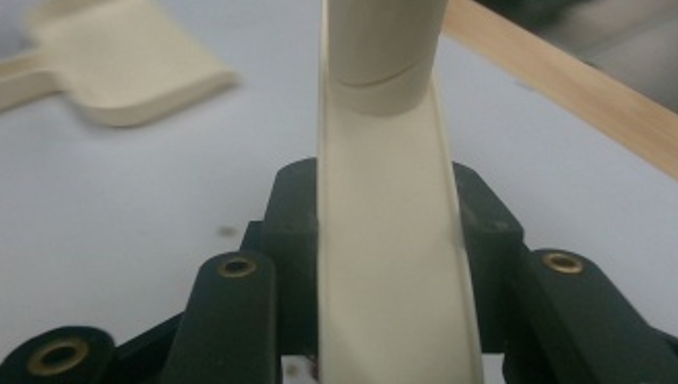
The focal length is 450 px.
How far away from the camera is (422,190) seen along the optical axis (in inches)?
3.38

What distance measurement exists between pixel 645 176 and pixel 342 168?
278 mm

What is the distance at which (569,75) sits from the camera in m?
0.385

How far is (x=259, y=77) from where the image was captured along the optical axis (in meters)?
0.339

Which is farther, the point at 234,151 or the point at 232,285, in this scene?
the point at 234,151

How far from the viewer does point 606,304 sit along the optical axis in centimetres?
6.3

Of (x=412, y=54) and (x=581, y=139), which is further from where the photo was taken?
(x=581, y=139)

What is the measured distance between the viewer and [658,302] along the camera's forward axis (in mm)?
226

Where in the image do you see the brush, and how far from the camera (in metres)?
[389,265], 0.078 metres

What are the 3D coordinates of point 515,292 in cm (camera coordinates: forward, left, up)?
(7.5, -3.0, -1.7)

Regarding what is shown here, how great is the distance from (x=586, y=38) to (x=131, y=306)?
1999mm

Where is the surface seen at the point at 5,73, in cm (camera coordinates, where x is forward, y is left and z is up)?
(31.0, 23.0, 8.2)

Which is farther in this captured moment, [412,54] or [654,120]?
[654,120]

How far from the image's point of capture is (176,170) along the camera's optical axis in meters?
0.274

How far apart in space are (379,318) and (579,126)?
0.299 meters

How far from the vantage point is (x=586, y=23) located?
184.4cm

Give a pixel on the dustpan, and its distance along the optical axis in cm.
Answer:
(79, 52), 34.8 cm

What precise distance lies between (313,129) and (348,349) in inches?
9.56

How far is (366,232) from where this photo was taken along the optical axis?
0.082 metres
